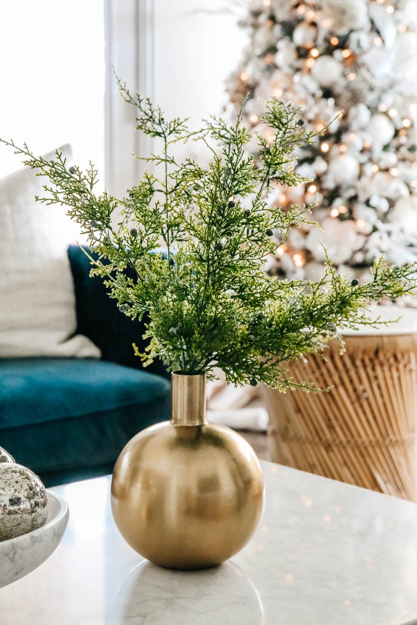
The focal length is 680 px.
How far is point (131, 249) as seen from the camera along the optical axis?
28.1 inches

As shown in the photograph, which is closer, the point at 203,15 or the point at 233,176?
the point at 233,176

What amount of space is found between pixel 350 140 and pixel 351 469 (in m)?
1.33

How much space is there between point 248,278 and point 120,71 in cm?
243

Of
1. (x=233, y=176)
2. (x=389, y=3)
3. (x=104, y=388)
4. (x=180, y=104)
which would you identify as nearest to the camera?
(x=233, y=176)

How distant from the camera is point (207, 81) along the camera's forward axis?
3168 mm

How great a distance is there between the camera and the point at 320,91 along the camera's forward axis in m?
2.54

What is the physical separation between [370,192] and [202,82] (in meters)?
1.08

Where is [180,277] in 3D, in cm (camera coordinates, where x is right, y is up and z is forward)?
(-3, 4, 72)

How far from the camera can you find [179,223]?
727mm

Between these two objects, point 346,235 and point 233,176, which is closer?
point 233,176

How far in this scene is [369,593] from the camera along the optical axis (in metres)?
0.70

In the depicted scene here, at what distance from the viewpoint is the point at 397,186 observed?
2539 mm

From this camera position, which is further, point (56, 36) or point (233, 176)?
point (56, 36)

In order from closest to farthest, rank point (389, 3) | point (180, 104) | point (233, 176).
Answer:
1. point (233, 176)
2. point (389, 3)
3. point (180, 104)

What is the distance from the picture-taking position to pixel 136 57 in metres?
2.95

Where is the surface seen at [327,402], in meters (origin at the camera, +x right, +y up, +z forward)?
(0.29, -0.22, 1.66)

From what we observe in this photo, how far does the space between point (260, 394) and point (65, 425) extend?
1.54m

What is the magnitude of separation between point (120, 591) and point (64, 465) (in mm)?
845

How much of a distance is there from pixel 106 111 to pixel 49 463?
6.16 ft

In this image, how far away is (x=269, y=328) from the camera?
0.73 m

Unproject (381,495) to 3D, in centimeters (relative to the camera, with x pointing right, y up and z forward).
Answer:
(25, -27, 99)

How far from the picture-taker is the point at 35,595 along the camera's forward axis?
69 centimetres
